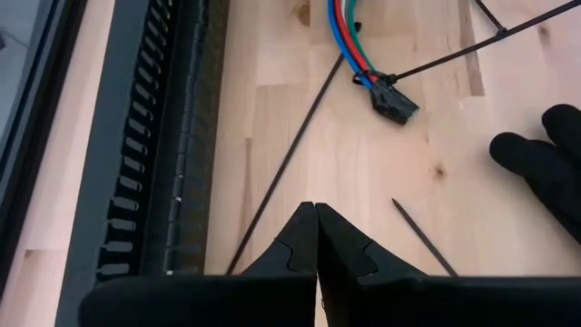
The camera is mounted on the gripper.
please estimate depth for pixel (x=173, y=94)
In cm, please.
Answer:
23.7cm
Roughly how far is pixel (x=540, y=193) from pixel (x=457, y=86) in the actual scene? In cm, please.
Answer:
9.3cm
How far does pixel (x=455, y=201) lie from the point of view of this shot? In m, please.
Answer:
0.200m
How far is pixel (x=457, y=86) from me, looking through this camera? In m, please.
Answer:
0.224m
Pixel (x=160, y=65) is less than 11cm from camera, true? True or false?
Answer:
false
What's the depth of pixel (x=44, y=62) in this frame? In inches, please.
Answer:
10.4in
